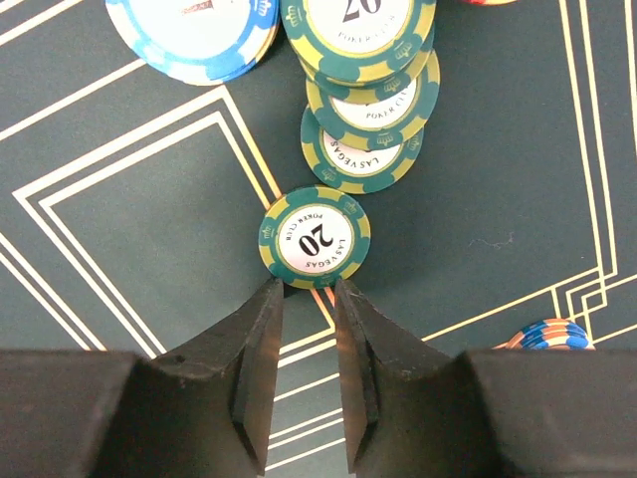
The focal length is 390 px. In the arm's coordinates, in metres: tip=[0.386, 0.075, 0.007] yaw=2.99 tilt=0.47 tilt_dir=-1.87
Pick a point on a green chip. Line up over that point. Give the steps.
Green chip: at (315, 233)
Going straight down, the gripper lands at: (308, 286)
Offset right in the image ≈ 0.002 m
Offset up in the image ≈ 0.023 m
Image right, in the arm's axes = (cos(yaw), sin(yaw)) = (cos(2.99), sin(2.99)) = (-0.989, 0.151)
Image up, in the arm's axes = (-sin(yaw), cos(yaw)) = (-0.151, -0.989)
Move = offset right × image right + offset up × image up = 0.002 × (-0.989, 0.151) + 0.023 × (-0.151, -0.989) = (-0.005, -0.022) m
Goal = tip + move = (0.386, 0.075) + (-0.005, -0.022) = (0.381, 0.053) m
Length of the move = √((-0.005)² + (-0.022)²) = 0.023 m
Already lined up (within 0.02 m)? 0.023 ≥ 0.02, so no
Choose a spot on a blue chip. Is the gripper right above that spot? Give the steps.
Blue chip: at (204, 44)
Going straight down, the gripper lands at: (308, 286)
Offset right in the image ≈ -0.028 m
Offset up in the image ≈ 0.082 m
Image right, in the arm's axes = (cos(yaw), sin(yaw)) = (cos(2.99), sin(2.99)) = (-0.989, 0.151)
Image up, in the arm's axes = (-sin(yaw), cos(yaw)) = (-0.151, -0.989)
Move = offset right × image right + offset up × image up = -0.028 × (-0.989, 0.151) + 0.082 × (-0.151, -0.989) = (0.015, -0.085) m
Goal = tip + move = (0.386, 0.075) + (0.015, -0.085) = (0.401, -0.010) m
Length of the move = √(0.015² + (-0.085)²) = 0.086 m
Lined up (within 0.02 m)? 0.086 ≥ 0.02, so no
